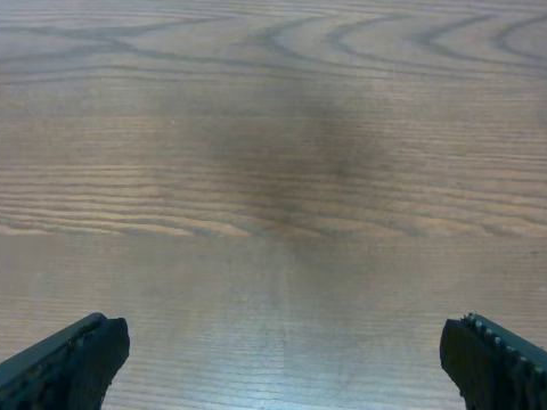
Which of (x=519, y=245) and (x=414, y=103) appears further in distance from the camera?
(x=414, y=103)

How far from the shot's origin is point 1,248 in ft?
1.322

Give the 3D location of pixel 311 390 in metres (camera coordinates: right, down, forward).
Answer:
(0.035, 0.171, 0.339)

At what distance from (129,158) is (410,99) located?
33.1 centimetres

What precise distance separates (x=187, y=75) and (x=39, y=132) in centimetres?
18.7

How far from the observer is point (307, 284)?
36.8cm

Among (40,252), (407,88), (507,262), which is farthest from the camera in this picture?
(407,88)

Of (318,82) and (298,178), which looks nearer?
(298,178)

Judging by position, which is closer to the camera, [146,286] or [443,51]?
[146,286]

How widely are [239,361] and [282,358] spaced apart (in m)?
0.040

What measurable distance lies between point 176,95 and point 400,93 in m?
0.266

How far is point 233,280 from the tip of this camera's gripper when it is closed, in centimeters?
28.6

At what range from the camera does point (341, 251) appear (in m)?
0.376

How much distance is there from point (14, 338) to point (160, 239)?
0.170 metres

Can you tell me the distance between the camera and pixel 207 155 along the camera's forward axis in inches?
16.54

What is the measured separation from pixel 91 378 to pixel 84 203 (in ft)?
1.223

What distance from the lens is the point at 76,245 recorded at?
0.398 metres

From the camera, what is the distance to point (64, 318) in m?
0.375

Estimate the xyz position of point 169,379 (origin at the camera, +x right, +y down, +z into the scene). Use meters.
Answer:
(-0.098, 0.165, 0.351)

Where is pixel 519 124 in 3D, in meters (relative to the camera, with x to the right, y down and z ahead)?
(0.277, -0.091, 0.405)

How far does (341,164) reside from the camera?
40.5cm

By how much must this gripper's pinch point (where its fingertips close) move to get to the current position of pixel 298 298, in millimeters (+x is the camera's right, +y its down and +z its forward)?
(22, 59, 270)

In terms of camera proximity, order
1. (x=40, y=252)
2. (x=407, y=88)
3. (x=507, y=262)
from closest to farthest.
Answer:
1. (x=507, y=262)
2. (x=40, y=252)
3. (x=407, y=88)

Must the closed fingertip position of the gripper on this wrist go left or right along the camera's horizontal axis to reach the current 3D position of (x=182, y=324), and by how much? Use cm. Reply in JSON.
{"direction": "left", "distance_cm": 9.1}

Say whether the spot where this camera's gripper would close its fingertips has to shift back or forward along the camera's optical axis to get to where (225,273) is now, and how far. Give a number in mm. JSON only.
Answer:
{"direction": "forward", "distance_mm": 282}

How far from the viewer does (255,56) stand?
0.458m

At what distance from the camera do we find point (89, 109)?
0.450m
